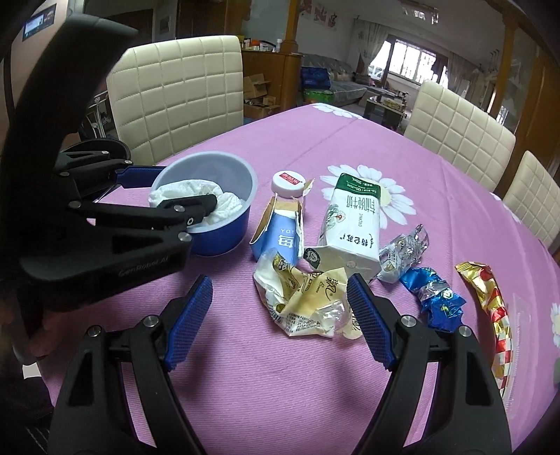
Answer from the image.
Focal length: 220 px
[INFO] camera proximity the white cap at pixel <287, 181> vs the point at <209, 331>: the point at <209, 331>
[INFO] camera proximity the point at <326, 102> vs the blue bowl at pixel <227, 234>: the blue bowl at pixel <227, 234>
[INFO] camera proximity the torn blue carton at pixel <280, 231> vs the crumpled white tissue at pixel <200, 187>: the crumpled white tissue
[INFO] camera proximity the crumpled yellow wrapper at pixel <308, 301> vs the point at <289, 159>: the crumpled yellow wrapper at pixel <308, 301>
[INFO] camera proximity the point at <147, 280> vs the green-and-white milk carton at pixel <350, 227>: the point at <147, 280>
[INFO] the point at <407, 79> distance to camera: 377 centimeters
